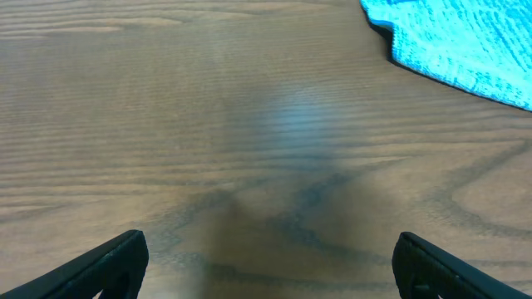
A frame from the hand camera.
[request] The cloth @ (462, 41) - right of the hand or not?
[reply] yep
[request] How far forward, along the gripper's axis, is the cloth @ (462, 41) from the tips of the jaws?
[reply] About 8.2 inches.
